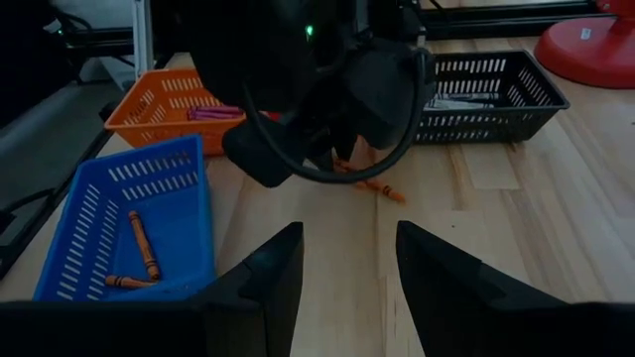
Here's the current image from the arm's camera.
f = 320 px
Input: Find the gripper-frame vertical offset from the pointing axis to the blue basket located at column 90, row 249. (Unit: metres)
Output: It's 0.091 metres down.
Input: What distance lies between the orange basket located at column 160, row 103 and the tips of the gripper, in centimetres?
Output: The gap is 39.2 centimetres.
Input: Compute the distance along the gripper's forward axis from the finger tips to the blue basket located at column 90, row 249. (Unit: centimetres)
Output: 13.1 centimetres.
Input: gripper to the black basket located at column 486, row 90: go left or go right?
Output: Right.
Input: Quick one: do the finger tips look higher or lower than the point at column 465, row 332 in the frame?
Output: In the frame, the finger tips appear higher than the point at column 465, row 332.
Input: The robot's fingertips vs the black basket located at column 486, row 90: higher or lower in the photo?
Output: In the photo, the robot's fingertips appear lower than the black basket located at column 486, row 90.
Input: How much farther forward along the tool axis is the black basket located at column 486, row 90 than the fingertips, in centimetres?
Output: Still 31.0 centimetres.
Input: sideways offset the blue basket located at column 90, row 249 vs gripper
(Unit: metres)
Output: 0.201 metres left, roughly.
